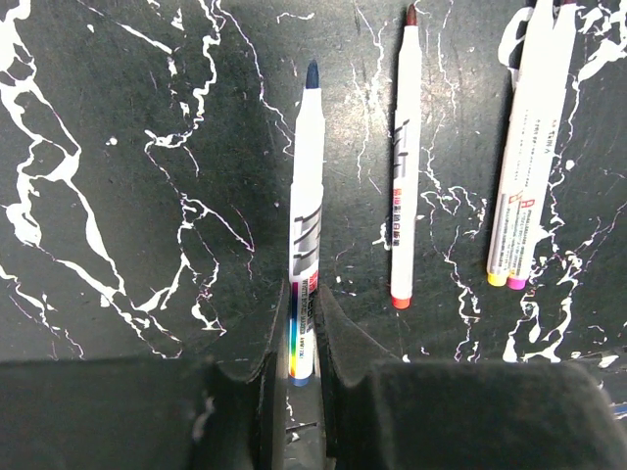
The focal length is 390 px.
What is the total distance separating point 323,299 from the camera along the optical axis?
0.391ft

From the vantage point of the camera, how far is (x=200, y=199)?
0.545 feet

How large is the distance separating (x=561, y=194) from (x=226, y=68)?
163 millimetres

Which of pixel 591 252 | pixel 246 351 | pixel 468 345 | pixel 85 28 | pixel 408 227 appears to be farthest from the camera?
pixel 468 345

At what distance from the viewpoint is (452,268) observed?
0.656ft

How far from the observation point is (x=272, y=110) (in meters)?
0.150

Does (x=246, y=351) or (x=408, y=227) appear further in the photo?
(x=408, y=227)

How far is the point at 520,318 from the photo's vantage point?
0.736 ft

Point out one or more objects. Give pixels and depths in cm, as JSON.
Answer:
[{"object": "red-ended pen", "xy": [404, 166], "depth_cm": 15.8}]

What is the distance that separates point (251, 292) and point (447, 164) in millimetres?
111

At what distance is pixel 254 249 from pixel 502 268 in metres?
0.123

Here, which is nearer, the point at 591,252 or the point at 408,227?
the point at 408,227

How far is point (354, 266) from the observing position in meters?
0.193

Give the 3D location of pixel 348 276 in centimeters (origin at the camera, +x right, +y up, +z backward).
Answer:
(2.1, -2.0, -19.5)

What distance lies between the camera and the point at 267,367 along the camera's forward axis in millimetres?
67

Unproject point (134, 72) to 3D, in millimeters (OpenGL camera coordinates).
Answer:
(-62, 60, -138)

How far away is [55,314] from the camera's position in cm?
19.0

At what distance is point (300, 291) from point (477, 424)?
101 millimetres
